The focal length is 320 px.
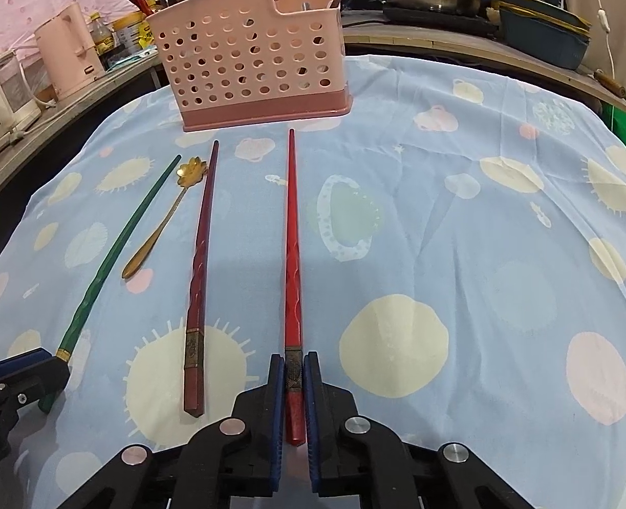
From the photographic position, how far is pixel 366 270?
0.504 feet

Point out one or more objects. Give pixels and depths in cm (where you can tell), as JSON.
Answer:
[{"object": "holder", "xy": [252, 61], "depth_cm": 24.9}, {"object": "pink kettle", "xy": [70, 52]}]

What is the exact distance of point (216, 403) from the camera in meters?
0.116

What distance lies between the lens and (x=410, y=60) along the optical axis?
1.039 feet

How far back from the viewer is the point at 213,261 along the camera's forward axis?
0.170 metres

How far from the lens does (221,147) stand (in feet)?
0.868

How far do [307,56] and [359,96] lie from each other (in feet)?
0.274

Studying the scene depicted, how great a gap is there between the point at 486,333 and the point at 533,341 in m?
0.025

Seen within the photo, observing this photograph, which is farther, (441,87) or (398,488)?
(441,87)

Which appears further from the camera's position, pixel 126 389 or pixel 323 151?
pixel 323 151

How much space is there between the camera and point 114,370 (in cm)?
12.8

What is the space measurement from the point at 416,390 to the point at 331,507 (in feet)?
0.180

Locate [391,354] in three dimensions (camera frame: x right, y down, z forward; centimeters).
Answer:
(3.3, 4.0, 12.3)

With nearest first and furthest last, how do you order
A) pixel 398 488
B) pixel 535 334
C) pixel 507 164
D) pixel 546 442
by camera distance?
pixel 398 488 < pixel 546 442 < pixel 535 334 < pixel 507 164

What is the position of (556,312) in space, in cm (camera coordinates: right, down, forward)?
(11.9, 2.4, 12.0)

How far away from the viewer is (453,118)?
0.833ft

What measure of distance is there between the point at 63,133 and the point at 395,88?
0.676 m

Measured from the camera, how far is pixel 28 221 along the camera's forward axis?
10.04 inches
